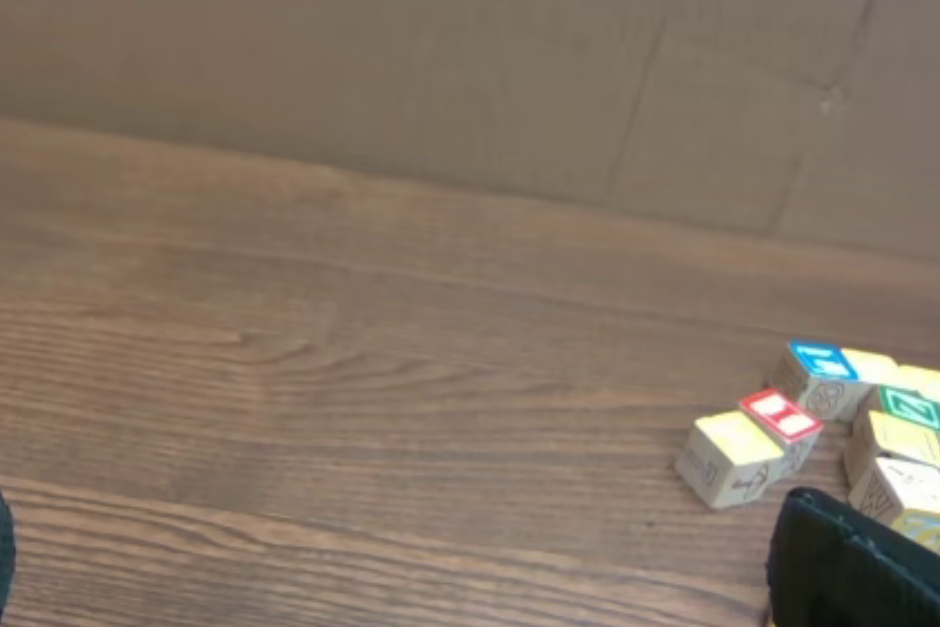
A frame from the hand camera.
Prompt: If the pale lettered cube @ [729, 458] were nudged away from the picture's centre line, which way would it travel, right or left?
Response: Right

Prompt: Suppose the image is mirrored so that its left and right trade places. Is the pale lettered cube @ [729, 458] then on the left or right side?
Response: Left

